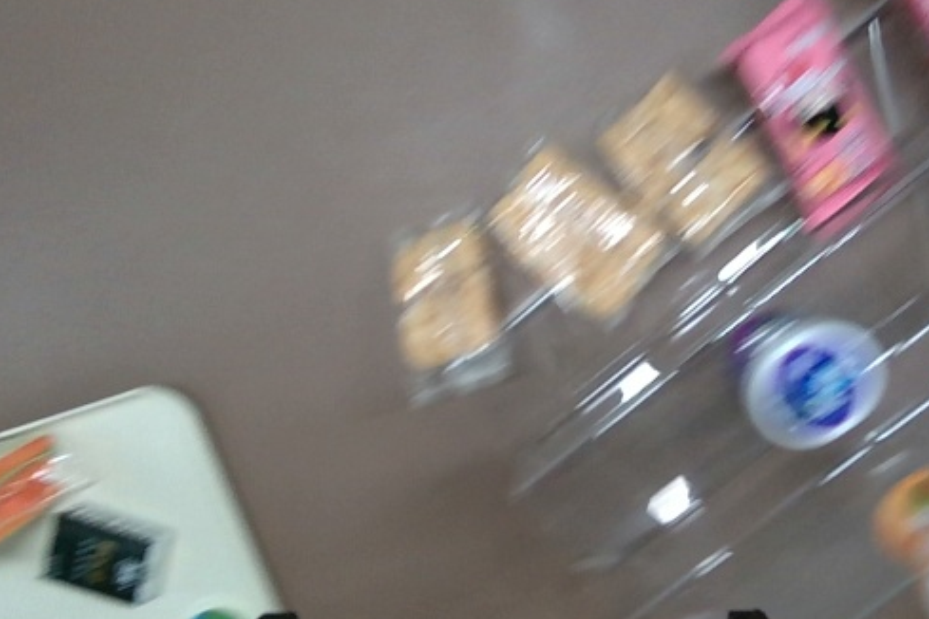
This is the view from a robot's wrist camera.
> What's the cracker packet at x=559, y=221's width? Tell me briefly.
Roughly 76 mm.
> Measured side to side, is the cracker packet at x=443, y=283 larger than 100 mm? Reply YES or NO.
NO
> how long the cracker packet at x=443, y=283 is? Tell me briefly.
About 109 mm, I think.
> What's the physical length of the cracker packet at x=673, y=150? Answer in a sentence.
It's 100 mm long.
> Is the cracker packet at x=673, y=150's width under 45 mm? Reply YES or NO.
NO
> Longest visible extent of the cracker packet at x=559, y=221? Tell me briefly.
Around 107 mm, longest side.
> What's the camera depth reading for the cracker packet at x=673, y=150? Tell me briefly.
452 mm.
